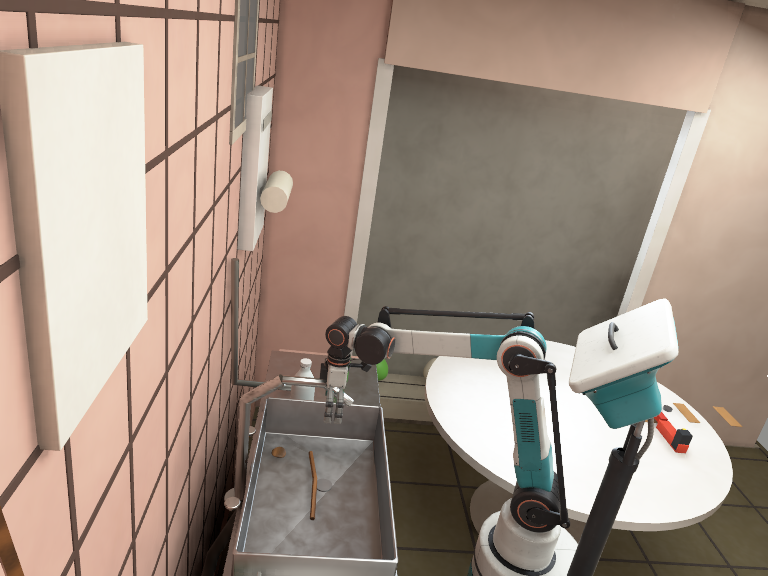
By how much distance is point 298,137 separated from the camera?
9.842 feet

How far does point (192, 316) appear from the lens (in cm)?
149.0

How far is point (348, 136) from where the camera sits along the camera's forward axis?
118.66 inches

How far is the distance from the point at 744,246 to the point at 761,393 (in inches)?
43.70

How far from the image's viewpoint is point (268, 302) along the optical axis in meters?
3.366

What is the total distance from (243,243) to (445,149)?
1.812 meters

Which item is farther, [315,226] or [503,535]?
[315,226]

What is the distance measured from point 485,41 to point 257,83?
120.6cm

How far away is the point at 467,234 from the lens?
382.9cm

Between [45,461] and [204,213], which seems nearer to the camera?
[45,461]

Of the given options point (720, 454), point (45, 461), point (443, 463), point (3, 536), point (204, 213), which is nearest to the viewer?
point (3, 536)

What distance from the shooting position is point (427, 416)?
3778mm

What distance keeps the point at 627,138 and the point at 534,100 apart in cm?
65.5

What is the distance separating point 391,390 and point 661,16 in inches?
105.51

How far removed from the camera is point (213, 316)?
1.824 meters

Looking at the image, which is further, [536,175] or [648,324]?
[536,175]

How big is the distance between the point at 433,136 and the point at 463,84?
34.2 cm

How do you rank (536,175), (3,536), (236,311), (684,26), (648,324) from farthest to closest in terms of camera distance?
(536,175)
(684,26)
(236,311)
(648,324)
(3,536)

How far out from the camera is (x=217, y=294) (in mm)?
1855

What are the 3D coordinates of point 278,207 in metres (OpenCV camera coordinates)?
(-0.390, -0.297, 2.161)

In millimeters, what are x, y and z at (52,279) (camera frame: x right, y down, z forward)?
(-351, -9, 620)

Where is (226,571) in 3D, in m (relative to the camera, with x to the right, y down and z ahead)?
(-0.426, 0.767, 1.584)

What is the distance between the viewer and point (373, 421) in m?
2.129
